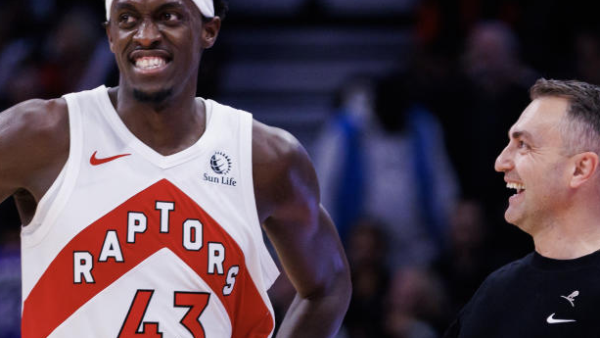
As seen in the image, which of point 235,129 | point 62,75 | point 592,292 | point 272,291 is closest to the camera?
point 592,292

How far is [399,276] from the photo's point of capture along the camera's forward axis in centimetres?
1651

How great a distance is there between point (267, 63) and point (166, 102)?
13478 millimetres

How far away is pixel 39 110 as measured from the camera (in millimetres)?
8606

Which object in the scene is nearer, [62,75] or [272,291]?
[272,291]

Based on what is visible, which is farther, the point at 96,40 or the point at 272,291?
the point at 96,40

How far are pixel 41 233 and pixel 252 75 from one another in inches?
534

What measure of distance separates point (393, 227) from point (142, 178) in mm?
9191

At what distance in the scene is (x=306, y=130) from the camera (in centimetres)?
2119

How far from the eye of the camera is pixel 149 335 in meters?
8.43

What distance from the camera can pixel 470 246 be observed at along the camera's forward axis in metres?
16.7

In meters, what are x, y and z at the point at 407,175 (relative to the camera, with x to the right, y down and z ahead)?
(0.71, 0.05, 17.66)

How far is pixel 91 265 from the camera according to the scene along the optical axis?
27.7 ft

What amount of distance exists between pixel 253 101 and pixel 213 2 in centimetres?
1238

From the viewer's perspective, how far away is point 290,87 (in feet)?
71.5

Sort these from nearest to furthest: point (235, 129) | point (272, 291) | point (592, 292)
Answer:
point (592, 292), point (235, 129), point (272, 291)

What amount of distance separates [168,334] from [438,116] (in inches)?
385

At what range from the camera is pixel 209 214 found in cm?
872

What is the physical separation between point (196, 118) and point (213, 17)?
1.36 feet

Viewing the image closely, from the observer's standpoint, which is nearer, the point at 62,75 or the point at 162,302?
the point at 162,302

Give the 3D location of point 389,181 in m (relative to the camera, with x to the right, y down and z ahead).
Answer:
(0.59, 0.08, 17.61)

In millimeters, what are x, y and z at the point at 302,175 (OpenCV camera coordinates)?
(10, 24, 9360)

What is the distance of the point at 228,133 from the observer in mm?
9117
